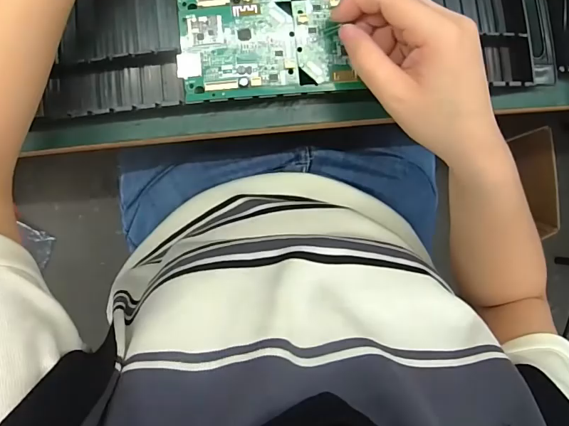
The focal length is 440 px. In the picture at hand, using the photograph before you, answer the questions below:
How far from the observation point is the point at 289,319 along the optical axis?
259 mm

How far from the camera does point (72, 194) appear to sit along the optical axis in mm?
996

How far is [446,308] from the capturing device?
0.28 metres

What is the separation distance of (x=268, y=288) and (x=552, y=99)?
0.29 metres

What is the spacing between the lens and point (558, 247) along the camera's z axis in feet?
3.77

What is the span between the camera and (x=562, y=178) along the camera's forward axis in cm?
106.6

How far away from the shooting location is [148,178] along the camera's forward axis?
1.496 feet

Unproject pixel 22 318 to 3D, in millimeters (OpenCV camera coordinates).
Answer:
(-122, 55, 180)

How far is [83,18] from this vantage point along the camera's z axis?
0.27 m

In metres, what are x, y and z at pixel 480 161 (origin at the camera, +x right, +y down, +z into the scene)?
(0.110, -0.025, 0.227)

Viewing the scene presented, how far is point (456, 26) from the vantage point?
194mm

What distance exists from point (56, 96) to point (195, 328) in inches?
7.64

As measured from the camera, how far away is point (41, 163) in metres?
0.97

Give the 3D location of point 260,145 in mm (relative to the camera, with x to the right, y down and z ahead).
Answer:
(-23, -67, 435)
